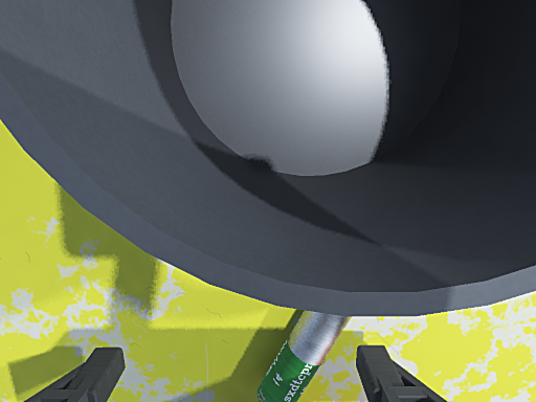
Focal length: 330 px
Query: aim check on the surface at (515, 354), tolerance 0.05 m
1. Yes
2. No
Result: 2. No
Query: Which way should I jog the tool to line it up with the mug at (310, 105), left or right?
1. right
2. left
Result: 1. right
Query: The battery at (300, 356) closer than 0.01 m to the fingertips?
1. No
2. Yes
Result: 1. No
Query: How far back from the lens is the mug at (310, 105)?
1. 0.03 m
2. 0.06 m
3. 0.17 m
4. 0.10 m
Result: 4. 0.10 m
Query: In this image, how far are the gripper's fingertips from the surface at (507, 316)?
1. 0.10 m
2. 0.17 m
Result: 1. 0.10 m
